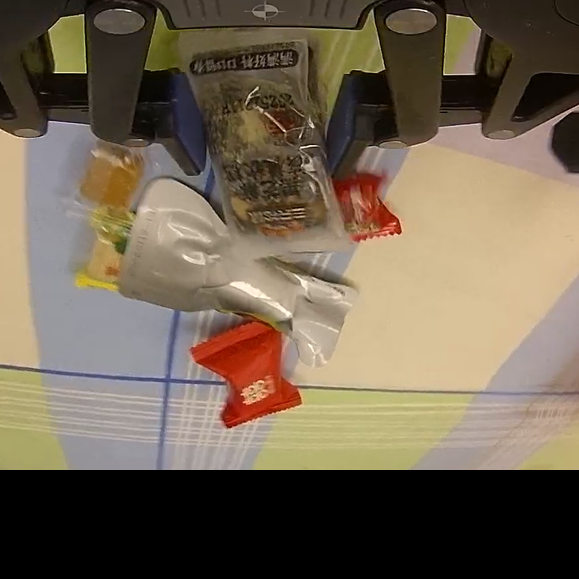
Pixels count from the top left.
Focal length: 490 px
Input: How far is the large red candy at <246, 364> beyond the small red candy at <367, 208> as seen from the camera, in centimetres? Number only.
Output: 4.4
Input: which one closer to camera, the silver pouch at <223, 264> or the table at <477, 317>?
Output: silver pouch
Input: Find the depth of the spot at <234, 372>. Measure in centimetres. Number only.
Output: 24.0
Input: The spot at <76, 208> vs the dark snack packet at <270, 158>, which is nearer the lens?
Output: dark snack packet at <270, 158>
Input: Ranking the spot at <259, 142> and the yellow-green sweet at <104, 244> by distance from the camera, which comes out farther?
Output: yellow-green sweet at <104, 244>
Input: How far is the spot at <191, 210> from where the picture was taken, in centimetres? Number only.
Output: 20.3
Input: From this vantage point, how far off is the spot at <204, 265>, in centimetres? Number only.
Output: 19.9
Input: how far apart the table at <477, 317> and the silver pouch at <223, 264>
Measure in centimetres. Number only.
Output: 16.0
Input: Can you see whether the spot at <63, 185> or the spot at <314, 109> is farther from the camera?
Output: spot at <63, 185>
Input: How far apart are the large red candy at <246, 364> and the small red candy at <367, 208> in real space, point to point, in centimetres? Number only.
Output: 10.1
